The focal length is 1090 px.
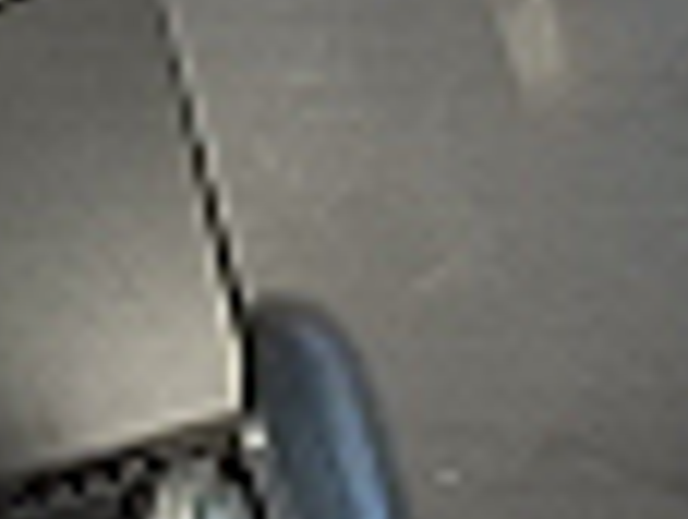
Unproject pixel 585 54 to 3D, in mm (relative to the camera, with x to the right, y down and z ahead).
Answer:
(81, -70, 401)

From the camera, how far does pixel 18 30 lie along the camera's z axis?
495 millimetres

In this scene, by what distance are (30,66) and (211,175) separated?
118mm

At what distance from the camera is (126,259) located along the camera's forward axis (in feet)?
1.444

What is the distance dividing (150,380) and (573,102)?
0.186m

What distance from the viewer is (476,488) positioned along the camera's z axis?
14.91 inches

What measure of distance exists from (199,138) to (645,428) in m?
0.198

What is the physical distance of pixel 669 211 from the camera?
38.6 cm

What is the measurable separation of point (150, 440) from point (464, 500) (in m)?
0.123

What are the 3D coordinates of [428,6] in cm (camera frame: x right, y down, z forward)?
(2.9, -9.2, 41.9)

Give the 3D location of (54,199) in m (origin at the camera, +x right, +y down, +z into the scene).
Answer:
(-0.124, -0.026, 0.460)

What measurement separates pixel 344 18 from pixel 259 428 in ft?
0.522

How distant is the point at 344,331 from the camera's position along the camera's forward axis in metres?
0.402

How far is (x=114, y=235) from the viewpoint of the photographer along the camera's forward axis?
444 mm

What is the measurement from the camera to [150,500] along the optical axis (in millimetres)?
353

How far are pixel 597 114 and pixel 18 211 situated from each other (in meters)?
0.240

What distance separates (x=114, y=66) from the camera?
1.508 feet

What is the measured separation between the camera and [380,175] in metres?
0.412
